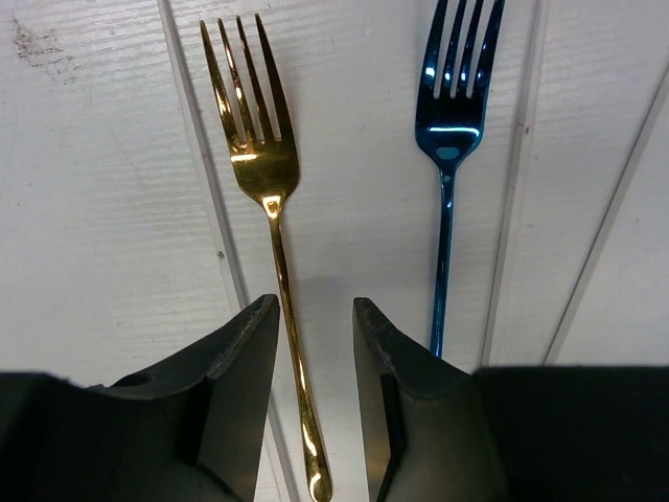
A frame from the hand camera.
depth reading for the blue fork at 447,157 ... 6 inches
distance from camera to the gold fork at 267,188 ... 6 inches
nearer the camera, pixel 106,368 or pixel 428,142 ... pixel 428,142
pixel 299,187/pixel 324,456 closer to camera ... pixel 299,187
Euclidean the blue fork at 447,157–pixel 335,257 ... 2 inches
